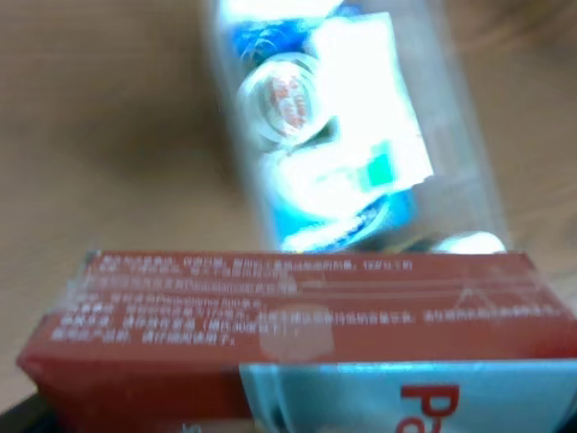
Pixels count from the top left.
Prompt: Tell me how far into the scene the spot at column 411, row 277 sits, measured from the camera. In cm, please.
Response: 7.1 centimetres

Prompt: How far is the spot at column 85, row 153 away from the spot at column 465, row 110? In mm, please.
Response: 339 millimetres

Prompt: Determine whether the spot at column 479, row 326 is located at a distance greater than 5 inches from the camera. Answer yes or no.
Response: no

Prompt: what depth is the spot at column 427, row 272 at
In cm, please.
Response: 7.3 centimetres

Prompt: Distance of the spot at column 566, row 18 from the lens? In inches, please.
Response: 17.5 inches

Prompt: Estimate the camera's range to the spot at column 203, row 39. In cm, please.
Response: 31.3 centimetres

